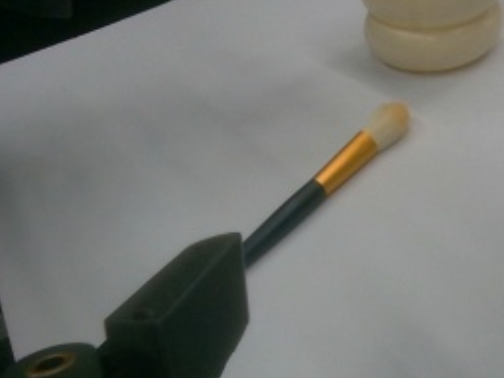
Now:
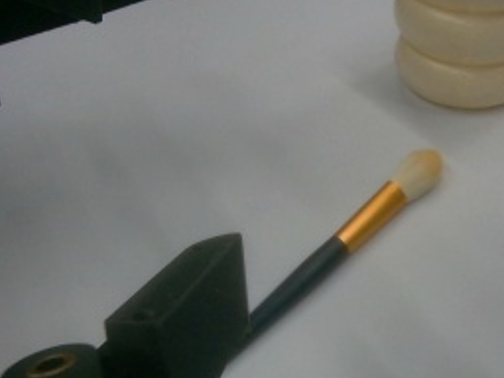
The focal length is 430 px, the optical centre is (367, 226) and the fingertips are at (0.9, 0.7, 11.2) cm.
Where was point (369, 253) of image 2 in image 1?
[343, 198]
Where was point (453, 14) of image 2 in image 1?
out of view
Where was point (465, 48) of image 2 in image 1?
[423, 11]
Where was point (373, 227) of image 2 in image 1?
[346, 172]
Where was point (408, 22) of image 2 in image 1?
out of view
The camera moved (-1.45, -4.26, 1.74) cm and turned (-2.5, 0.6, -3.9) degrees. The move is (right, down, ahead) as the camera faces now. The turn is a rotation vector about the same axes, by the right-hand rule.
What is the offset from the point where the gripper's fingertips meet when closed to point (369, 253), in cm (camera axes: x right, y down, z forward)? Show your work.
Same point in image 1: (343, 198)
Lens distortion: small
Without the rotation = (343, 198) rotated by (2.5, -0.6, 3.9) degrees = (341, 177)
Shift in y = 177 - 253 = -76 px
Pixels from centre = 177 - 226 = -49 px
Depth = (focal length * move down - pixels from centre * move ahead) / shift = (430 * (-4.26) - (-49) * 1.74) / (-76) = (-1831.8 - (-85.26)) / (-76) = -1746.54 / (-76) = 23.0 cm
Right of the camera = (x - centre x) * depth / focal length = (369 - 367) * 23.0 / 430 = 0.1 cm
Down from the camera = (y - centre y) * depth / focal length = (253 - 226) * 23.0 / 430 = 1.4 cm
Offset = (right, down, depth) - fingertips = (0.1, 1.4, 23.0) - (0.9, 0.7, 11.2) = (-0.8, 0.7, 11.8) cm
If I closed now, would that point be between the fingertips? no
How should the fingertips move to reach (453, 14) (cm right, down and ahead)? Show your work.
Same point in image 1: out of view, so can't triangulate
Estimated depth: about 24.0 cm
Right of the camera = (x - centre x) * depth / focal length = (453 - 367) * 24.0 / 430 = 4.8 cm
Down from the camera = (y - centre y) * depth / focal length = (14 - 226) * 24.0 / 430 = -11.8 cm
Offset = (right, down, depth) - fingertips = (4.8, -11.8, 24.0) - (0.9, 0.7, 11.2) = (3.9, -12.5, 12.8) cm
If I closed now, would that point be between the fingertips? no
